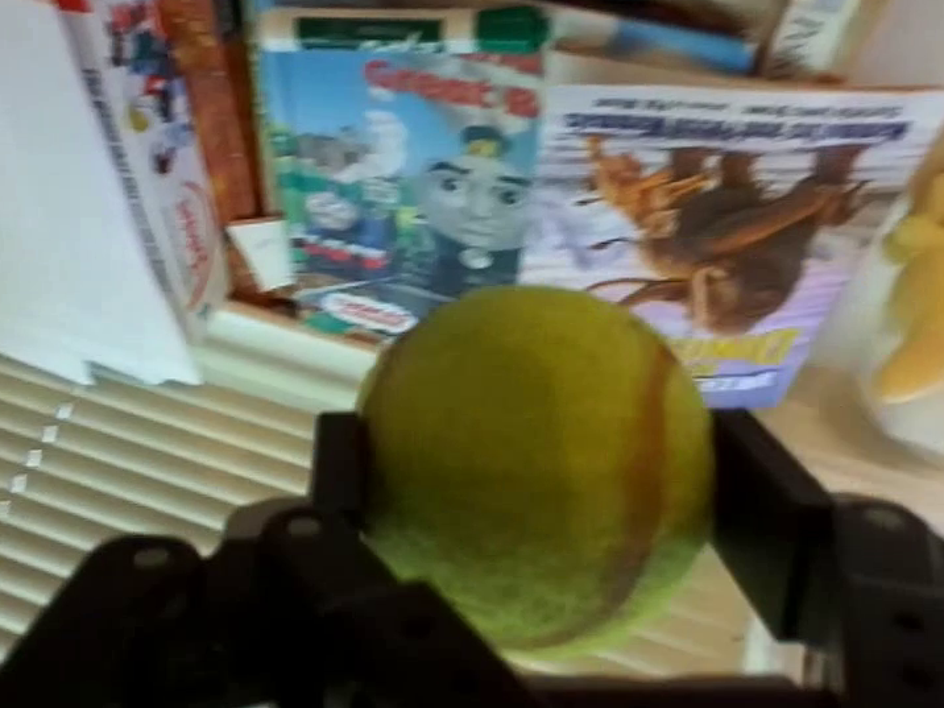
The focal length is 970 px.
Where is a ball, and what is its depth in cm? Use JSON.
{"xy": [537, 466], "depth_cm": 13.9}
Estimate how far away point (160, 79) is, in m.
0.46
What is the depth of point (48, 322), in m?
0.61
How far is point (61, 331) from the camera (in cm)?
61.3
